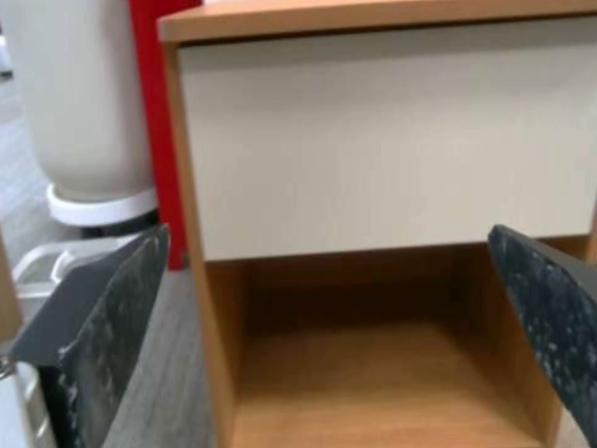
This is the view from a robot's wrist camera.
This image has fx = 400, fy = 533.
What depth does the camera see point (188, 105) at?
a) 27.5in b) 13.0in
b)
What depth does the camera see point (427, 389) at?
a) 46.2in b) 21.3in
b)
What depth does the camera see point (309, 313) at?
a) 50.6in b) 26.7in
b)
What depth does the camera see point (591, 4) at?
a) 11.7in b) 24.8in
a)
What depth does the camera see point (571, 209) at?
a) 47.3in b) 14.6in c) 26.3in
b)
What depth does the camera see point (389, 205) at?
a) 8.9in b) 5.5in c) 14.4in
c)
